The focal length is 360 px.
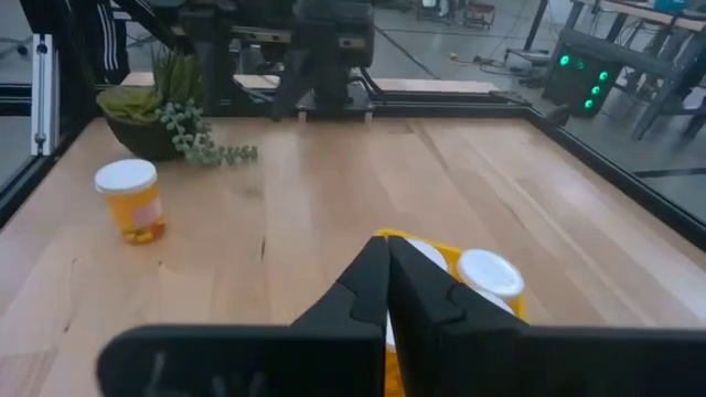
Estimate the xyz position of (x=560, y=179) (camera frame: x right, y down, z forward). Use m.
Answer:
(0.294, -0.030, 0.507)

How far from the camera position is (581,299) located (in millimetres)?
330

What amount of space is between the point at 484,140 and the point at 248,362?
596 millimetres

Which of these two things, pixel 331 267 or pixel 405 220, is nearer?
pixel 331 267

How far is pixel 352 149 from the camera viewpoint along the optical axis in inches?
19.84

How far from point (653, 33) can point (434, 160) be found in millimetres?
3731

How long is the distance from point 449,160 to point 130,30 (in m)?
0.465

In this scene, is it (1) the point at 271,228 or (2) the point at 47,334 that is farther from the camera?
(1) the point at 271,228

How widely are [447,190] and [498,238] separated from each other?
91 mm

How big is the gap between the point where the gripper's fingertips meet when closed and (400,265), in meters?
0.026

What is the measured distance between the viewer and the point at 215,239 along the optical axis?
33.6cm

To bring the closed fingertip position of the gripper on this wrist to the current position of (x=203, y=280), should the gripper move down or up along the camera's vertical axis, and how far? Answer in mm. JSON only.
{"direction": "down", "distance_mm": 49}

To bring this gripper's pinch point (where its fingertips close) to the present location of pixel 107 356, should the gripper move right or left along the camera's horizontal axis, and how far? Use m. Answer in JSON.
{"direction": "left", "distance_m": 0.034}

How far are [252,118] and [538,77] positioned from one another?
3886 millimetres

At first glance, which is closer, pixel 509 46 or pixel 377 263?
pixel 377 263

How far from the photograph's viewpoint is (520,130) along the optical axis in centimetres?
62.7

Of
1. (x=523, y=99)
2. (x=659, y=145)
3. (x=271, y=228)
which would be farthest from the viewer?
(x=659, y=145)

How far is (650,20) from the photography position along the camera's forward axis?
284.3 centimetres

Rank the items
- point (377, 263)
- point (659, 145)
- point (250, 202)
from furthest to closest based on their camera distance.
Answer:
point (659, 145)
point (250, 202)
point (377, 263)

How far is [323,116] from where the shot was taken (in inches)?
22.06

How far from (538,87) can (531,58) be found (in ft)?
1.495

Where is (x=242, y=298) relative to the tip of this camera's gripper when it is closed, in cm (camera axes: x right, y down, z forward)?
(-10.1, 6.0, 17.8)

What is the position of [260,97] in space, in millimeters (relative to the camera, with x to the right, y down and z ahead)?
(-143, -157, 548)

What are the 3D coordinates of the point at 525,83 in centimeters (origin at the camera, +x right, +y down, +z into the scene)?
(175.3, -119.5, 364.3)

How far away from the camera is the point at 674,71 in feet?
9.198

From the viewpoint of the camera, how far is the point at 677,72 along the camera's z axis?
278.8 centimetres

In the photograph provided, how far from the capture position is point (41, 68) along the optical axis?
1.396ft
